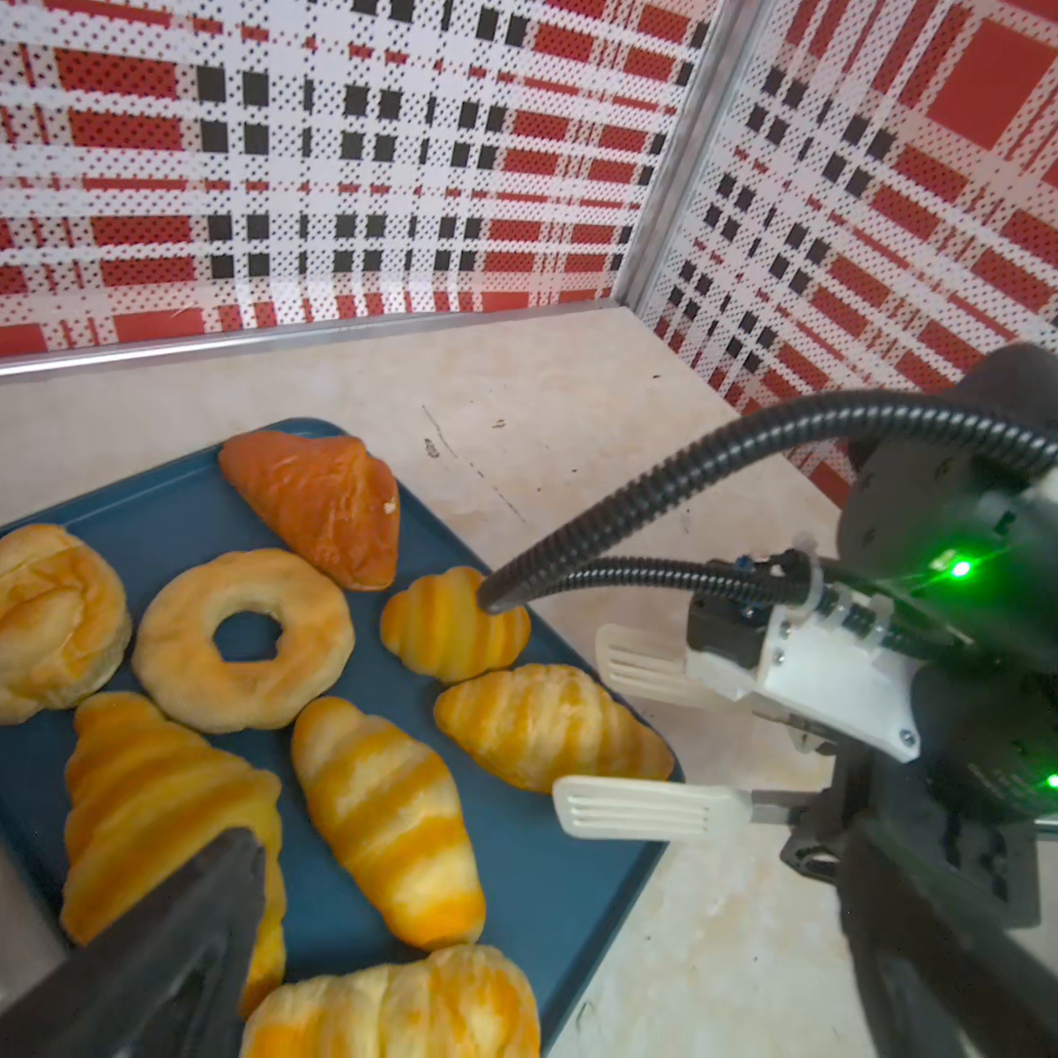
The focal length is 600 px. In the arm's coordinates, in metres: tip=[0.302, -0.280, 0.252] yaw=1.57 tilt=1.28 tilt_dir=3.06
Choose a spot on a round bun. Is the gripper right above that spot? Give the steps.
Round bun: at (212, 692)
Where the gripper would land: below the image
Offset right in the image ~ -0.115 m
Offset up in the image ~ 0.125 m
Image right, in the arm's axes = (cos(yaw), sin(yaw)) = (cos(1.57), sin(1.57)) = (0.001, 1.000)
Image up, in the arm's axes = (-sin(yaw), cos(yaw)) = (-1.000, 0.001)
Move = offset right * image right + offset up * image up = -0.115 * (0.001, 1.000) + 0.125 * (-1.000, 0.001) = (-0.125, -0.115) m
Goal = tip + move = (0.302, -0.280) + (-0.125, -0.115) = (0.177, -0.395) m
Length of the move = sqrt((-0.125)**2 + (-0.115)**2) = 0.170 m
Lined up (within 0.02 m)? 0.170 >= 0.02, so no
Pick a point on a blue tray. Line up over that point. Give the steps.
Blue tray: at (164, 519)
Where the gripper would land: below the image
Offset right in the image ~ -0.189 m
Offset up in the image ~ 0.243 m
Image right, in the arm's axes = (cos(yaw), sin(yaw)) = (cos(1.57), sin(1.57)) = (0.001, 1.000)
Image up, in the arm's axes = (-sin(yaw), cos(yaw)) = (-1.000, 0.001)
Move = offset right * image right + offset up * image up = -0.189 * (0.001, 1.000) + 0.243 * (-1.000, 0.001) = (-0.243, -0.189) m
Goal = tip + move = (0.302, -0.280) + (-0.243, -0.189) = (0.059, -0.469) m
Length of the move = sqrt((-0.243)**2 + (-0.189)**2) = 0.308 m
Lined up before the move (within 0.02 m)? 0.308 >= 0.02, so no
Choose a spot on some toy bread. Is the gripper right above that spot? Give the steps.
Toy bread: at (376, 780)
Where the gripper would land: below the image
Offset right in the image ~ -0.029 m
Offset up in the image ~ 0.093 m
Image right, in the arm's axes = (cos(yaw), sin(yaw)) = (cos(1.57), sin(1.57)) = (0.001, 1.000)
Image up, in the arm's axes = (-sin(yaw), cos(yaw)) = (-1.000, 0.001)
Move = offset right * image right + offset up * image up = -0.029 * (0.001, 1.000) + 0.093 * (-1.000, 0.001) = (-0.093, -0.029) m
Goal = tip + move = (0.302, -0.280) + (-0.093, -0.029) = (0.209, -0.309) m
Length of the move = sqrt((-0.093)**2 + (-0.029)**2) = 0.097 m
Lined up (within 0.02 m)? 0.097 >= 0.02, so no
